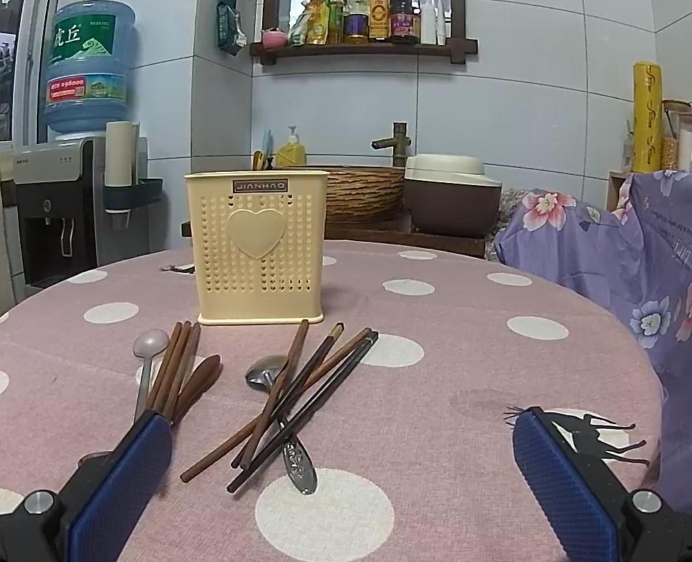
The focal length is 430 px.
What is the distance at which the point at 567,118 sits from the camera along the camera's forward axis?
1.226m

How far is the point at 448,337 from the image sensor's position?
1.358 ft

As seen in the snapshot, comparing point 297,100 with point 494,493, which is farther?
point 297,100

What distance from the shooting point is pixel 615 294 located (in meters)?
0.840

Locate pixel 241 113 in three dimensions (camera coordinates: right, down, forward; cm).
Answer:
(-36.0, -58.4, 137.3)

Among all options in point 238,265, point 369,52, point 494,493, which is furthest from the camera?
point 369,52

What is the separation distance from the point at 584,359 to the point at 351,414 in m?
0.240

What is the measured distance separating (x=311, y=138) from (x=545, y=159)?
0.805 meters

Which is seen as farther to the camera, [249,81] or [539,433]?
[249,81]

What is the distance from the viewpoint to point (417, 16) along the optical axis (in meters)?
1.152

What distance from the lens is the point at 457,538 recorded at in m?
0.175

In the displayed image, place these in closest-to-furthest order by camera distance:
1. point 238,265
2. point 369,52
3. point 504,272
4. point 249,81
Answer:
point 238,265 → point 504,272 → point 369,52 → point 249,81

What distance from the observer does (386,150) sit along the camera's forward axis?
4.543 feet

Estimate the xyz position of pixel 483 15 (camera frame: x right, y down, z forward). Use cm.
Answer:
(46.5, -89.9, 118.6)

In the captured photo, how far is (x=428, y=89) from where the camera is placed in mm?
1304

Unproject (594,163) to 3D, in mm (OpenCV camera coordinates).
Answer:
(850, -405, 1245)

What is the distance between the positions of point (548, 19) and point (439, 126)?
575 millimetres

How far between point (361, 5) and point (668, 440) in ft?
4.792

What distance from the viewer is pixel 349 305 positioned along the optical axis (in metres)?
0.496

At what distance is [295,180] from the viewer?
1.300 feet

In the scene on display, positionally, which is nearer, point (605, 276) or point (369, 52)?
point (605, 276)

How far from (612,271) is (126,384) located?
979 millimetres

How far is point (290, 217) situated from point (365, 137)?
107.7 centimetres
